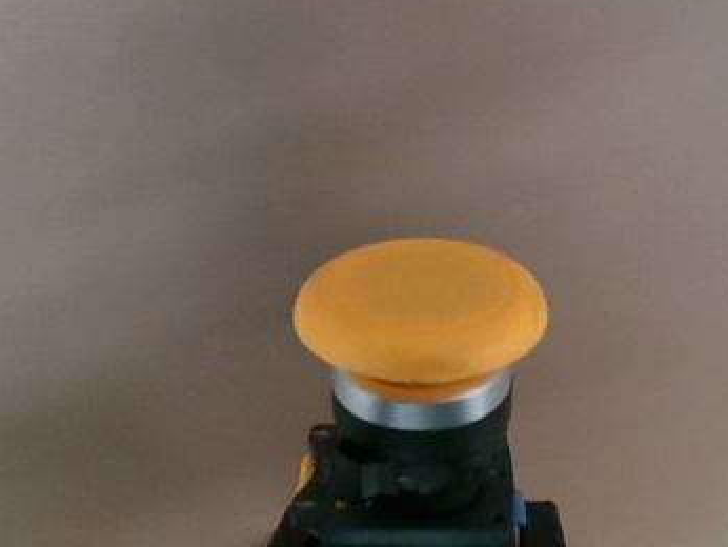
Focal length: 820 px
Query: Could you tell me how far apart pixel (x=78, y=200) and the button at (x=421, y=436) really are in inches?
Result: 11.4
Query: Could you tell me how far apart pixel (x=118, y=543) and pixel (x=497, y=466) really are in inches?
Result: 15.9
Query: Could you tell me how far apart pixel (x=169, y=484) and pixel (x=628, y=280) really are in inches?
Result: 10.6
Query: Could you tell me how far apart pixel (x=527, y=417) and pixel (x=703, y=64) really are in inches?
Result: 7.5
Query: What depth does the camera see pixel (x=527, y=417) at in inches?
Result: 15.8
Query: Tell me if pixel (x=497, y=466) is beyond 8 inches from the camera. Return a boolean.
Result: false
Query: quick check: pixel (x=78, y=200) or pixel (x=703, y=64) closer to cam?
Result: pixel (x=703, y=64)
